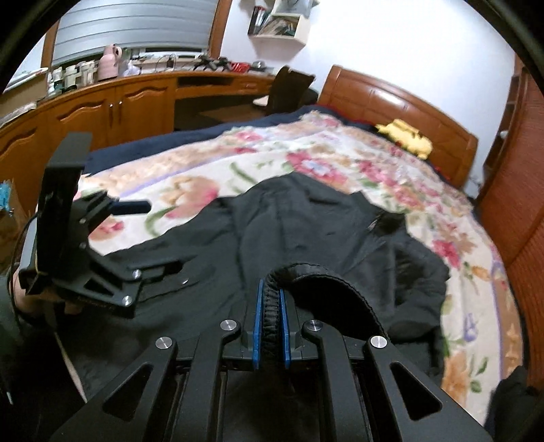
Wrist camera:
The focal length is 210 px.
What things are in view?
A bed with a floral sheet and wooden headboard, a dark garment, black robot parts, a yellow item, and a wooden counter with small items on it.
Let me know the depth of the spot located at (272, 303).
4.1 in
At what distance from the camera does the surface at (151, 247) appear?
10.4 in
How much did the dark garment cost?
I can't tell the garment's price from the photo.
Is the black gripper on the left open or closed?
It's open.
Who's closer to the camera, the surface at (370, 97) or the surface at (184, 190)?
The surface at (184, 190)
